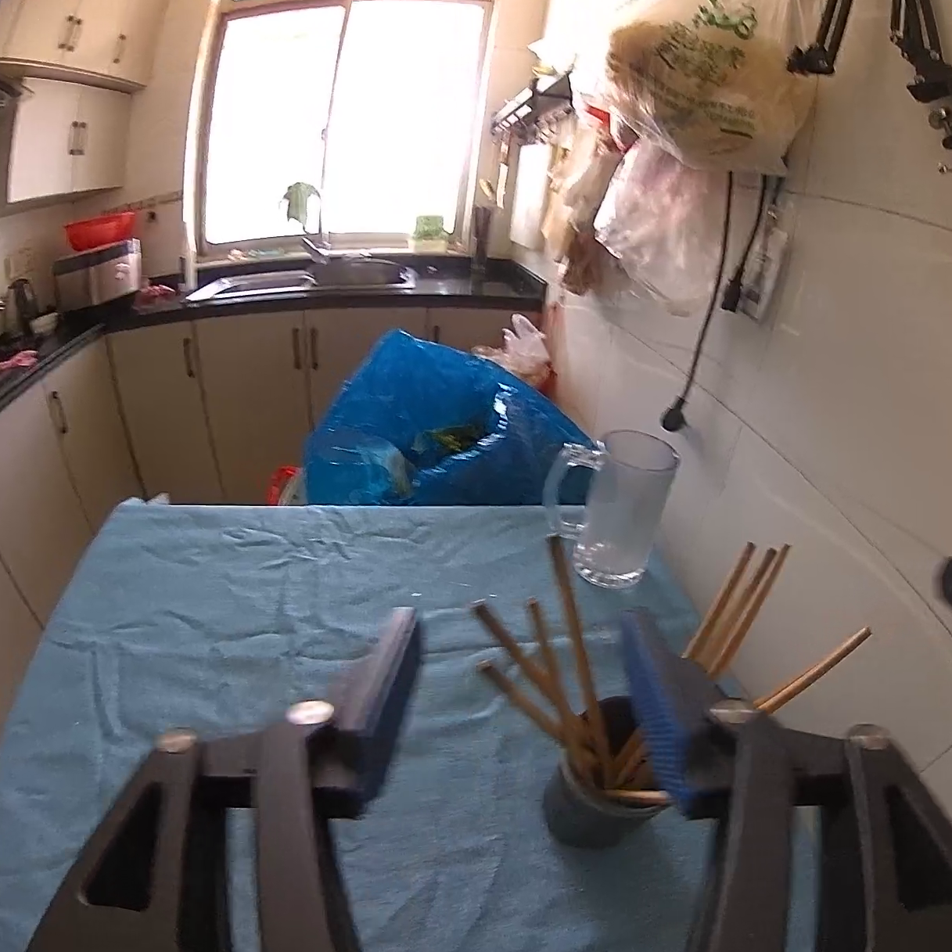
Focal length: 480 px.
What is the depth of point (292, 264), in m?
1.553
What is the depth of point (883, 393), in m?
0.348
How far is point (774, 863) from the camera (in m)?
0.041
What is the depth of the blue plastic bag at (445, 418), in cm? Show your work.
True size ≈ 40.2 cm
Opposite edges: (324, 417), (570, 420)
Apparent size = √((570 - 324)² + (420 - 417)²) = 246 px
Distance from the camera = focal length × true size / apparent size = 480 × 40.2 / 246 = 78.4 cm
